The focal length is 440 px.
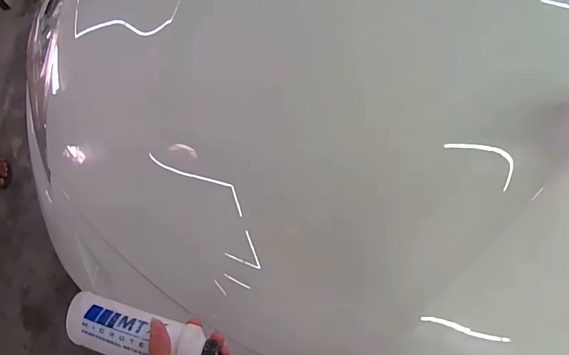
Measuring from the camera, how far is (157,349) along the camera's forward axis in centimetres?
38.5

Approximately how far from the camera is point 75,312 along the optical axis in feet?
1.354

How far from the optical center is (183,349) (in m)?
0.398

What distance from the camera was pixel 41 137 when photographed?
0.822 m

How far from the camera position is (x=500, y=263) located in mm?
570
